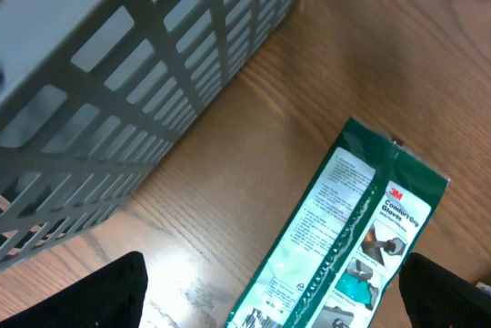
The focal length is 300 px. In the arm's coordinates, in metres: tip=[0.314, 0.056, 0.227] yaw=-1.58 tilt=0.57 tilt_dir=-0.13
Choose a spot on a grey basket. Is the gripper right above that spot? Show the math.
Grey basket: pixel (85, 119)
Spot straight below the gripper: (253, 218)
Gap right in the picture ≈ -0.078 m
Gap up in the picture ≈ 0.055 m
Picture right, in the arm's axes = (cos(yaw), sin(yaw)) = (cos(-1.58), sin(-1.58)) = (-0.009, -1.000)
Picture up, in the arm's axes = (-sin(yaw), cos(yaw)) = (1.000, -0.009)
Move = gap right × picture right + gap up × picture up = -0.078 × (-0.009, -1.000) + 0.055 × (1.000, -0.009) = (0.056, 0.078) m
New position = tip + move = (0.314, 0.056) + (0.056, 0.078) = (0.370, 0.134) m
Distance to move = √(0.056² + 0.078²) = 0.096 m
Lined up (within 0.02 m)? 0.096 ≥ 0.02, so no
